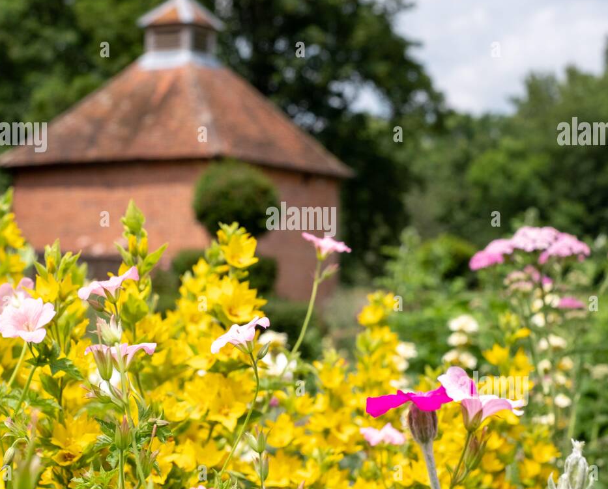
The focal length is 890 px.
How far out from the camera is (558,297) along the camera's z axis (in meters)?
3.88

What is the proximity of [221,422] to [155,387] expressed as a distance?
0.19 m

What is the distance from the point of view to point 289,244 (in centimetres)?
2325

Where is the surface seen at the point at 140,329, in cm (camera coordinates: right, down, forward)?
(-31, 16, 170)

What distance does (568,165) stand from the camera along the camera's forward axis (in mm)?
44758

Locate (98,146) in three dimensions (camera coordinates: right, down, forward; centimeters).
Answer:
(-518, -247, 2258)

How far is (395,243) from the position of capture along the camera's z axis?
28.9 metres

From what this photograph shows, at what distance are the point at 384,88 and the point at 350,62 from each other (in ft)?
4.43

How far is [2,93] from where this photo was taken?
30.3 m

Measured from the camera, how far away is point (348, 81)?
28.5m

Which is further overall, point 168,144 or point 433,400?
point 168,144

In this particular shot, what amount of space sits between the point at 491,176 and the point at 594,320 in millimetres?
42664

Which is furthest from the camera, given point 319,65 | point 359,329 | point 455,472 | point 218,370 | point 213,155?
point 319,65

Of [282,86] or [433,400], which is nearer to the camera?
[433,400]

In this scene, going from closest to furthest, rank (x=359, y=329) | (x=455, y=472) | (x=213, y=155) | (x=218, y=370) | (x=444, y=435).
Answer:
1. (x=455, y=472)
2. (x=218, y=370)
3. (x=444, y=435)
4. (x=359, y=329)
5. (x=213, y=155)

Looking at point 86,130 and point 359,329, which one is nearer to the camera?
point 359,329

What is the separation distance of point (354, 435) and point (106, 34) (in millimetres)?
26534

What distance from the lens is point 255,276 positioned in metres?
13.9

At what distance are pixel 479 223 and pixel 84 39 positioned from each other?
24642mm

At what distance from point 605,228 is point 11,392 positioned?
145ft

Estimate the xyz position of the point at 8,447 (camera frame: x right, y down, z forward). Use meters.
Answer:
(-0.54, 0.37, 1.63)

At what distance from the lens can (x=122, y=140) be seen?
2263 cm

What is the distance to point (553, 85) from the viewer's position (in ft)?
215
